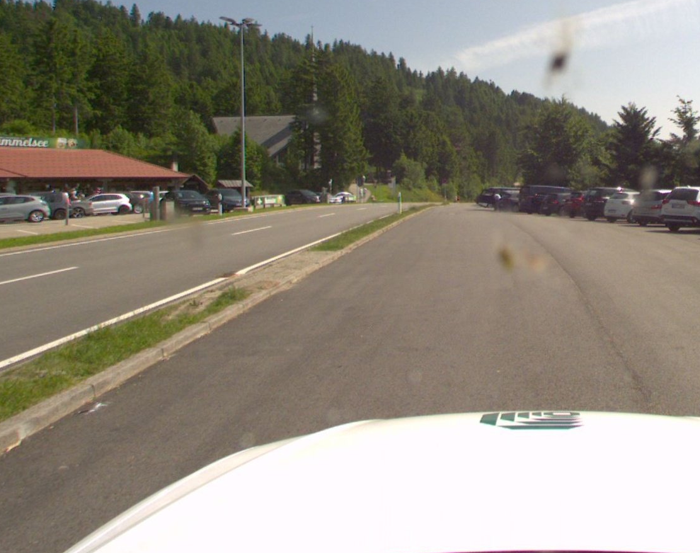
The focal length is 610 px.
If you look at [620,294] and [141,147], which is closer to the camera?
[620,294]

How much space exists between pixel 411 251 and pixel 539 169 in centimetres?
3572

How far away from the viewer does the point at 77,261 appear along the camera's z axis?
15043 millimetres

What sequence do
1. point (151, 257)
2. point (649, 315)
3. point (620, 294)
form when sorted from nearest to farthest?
point (649, 315), point (620, 294), point (151, 257)

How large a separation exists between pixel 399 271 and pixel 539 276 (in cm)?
256

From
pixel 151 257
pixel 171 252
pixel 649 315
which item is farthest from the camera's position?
pixel 171 252

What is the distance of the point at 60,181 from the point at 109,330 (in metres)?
65.5

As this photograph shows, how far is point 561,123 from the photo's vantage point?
4703 centimetres

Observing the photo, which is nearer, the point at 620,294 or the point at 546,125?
the point at 620,294

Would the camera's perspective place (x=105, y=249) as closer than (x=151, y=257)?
No

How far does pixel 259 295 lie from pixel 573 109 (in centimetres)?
4342

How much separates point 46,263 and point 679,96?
1494 inches

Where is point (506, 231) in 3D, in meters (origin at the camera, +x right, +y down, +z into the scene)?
(5.23, -1.38, 19.93)

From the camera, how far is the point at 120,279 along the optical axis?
456 inches

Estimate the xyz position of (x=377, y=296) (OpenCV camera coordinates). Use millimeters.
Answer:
(445, 262, 8749)

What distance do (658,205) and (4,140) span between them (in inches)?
2472

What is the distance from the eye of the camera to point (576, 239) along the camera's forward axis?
16.6 m

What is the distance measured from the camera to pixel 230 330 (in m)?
7.21

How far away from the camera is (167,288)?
1040cm

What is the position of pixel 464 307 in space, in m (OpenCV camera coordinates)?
(1.43, 0.39, 7.60)

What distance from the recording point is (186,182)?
74.8 metres

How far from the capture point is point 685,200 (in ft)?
63.1

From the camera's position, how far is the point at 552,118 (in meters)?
46.6
